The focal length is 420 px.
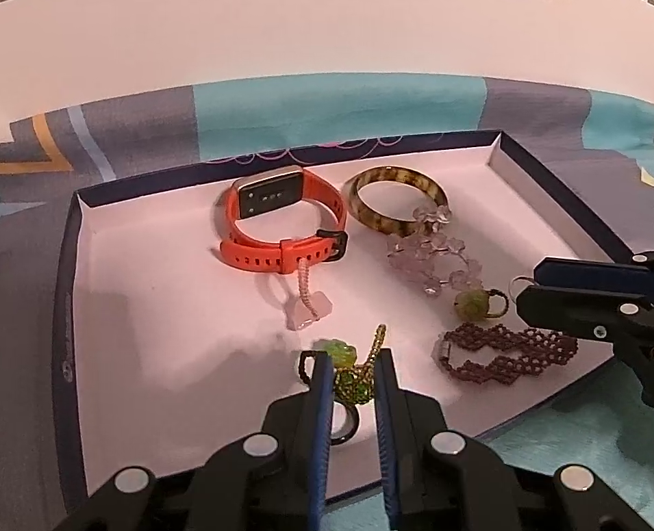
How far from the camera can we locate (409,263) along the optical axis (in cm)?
21.8

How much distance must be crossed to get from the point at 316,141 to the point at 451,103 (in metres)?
0.13

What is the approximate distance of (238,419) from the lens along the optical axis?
157 mm

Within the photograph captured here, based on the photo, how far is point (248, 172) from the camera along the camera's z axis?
0.24 metres

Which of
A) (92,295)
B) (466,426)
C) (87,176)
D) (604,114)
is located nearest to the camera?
(466,426)

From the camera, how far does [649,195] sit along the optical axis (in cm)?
31.8

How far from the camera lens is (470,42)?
32.3 cm

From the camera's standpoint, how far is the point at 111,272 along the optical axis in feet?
0.66

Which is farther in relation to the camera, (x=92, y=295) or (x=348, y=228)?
(x=348, y=228)

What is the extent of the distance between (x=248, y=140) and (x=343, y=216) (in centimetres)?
12.4

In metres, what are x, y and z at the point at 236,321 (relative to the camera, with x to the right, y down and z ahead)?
(-0.042, 0.026, 0.190)

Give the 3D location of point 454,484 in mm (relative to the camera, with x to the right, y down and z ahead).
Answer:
(24, 42, 70)

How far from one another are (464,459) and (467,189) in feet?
0.78

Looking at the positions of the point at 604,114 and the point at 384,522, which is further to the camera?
the point at 604,114

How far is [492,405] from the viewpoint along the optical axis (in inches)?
6.65

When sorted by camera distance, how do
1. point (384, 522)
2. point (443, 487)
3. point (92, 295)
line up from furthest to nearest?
point (92, 295) → point (384, 522) → point (443, 487)

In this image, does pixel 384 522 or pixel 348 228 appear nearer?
pixel 384 522

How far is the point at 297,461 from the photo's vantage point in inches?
3.11

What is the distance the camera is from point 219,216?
0.779 feet

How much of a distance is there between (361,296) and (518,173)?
6.62 inches

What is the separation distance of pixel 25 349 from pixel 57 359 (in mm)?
53

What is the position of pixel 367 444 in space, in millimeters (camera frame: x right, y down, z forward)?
(15, 71, 155)

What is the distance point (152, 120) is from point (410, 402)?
0.852 feet
